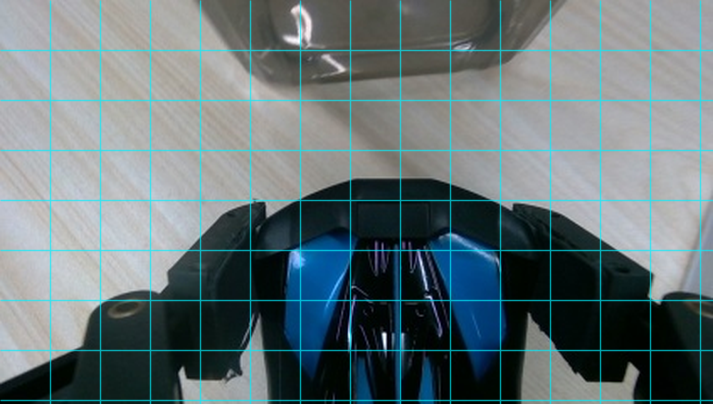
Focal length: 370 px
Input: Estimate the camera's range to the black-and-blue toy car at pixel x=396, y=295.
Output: The estimated depth of the black-and-blue toy car at pixel x=396, y=295 from the camera is 7.3 centimeters.
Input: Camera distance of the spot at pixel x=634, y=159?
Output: From where the picture was taken, the spot at pixel x=634, y=159 is about 14.1 centimeters away.
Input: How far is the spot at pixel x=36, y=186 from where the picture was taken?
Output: The camera's distance to the spot at pixel x=36, y=186 comes out to 14.2 centimeters.
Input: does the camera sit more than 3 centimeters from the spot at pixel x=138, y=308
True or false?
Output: true
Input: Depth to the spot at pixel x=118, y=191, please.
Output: Along the camera's viewing axis, the spot at pixel x=118, y=191 is 14.1 centimeters out.
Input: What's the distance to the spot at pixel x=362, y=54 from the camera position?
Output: In camera coordinates, the spot at pixel x=362, y=54 has a depth of 15.5 centimeters.
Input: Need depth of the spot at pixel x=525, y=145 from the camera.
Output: The depth of the spot at pixel x=525, y=145 is 14.4 centimeters.
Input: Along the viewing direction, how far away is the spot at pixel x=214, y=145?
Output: The z-distance from the camera to the spot at pixel x=214, y=145 is 14.5 centimeters.
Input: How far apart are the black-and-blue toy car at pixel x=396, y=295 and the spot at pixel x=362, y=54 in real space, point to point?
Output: The segment joining the black-and-blue toy car at pixel x=396, y=295 and the spot at pixel x=362, y=54 has a length of 11.5 centimeters.
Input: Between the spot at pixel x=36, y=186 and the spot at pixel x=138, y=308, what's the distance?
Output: A string stretched from the spot at pixel x=36, y=186 to the spot at pixel x=138, y=308 would measure 12.3 centimeters.
